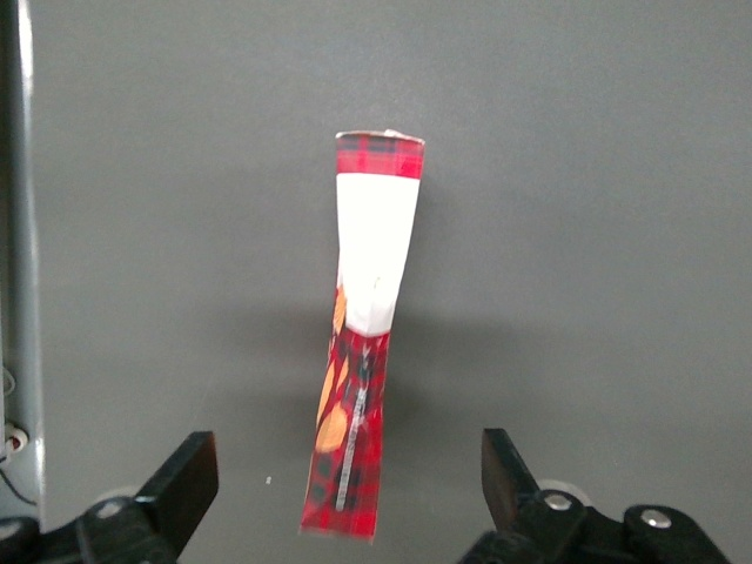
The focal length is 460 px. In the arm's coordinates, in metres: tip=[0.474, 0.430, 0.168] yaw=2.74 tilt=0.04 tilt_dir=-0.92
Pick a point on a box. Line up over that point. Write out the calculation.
Box: at (358, 388)
Spot straight below the gripper: (358, 374)
Offset right in the picture ~ 0.000 m
Offset up in the picture ~ -0.008 m
Picture right, in the arm's axes = (cos(yaw), sin(yaw)) = (cos(2.74), sin(2.74)) = (-0.920, 0.391)
Picture up, in the arm's axes = (-sin(yaw), cos(yaw)) = (-0.391, -0.920)
Move = offset right * picture right + offset up * picture up = 0.000 * (-0.920, 0.391) + (-0.008) * (-0.391, -0.920) = (0.003, 0.007) m
New position = tip + move = (0.474, 0.430) + (0.003, 0.007) = (0.477, 0.437) m
Distance to move = sqrt(0.003**2 + 0.007**2) = 0.008 m
Lined up before the move (within 0.02 m)? 0.008 < 0.02, so yes
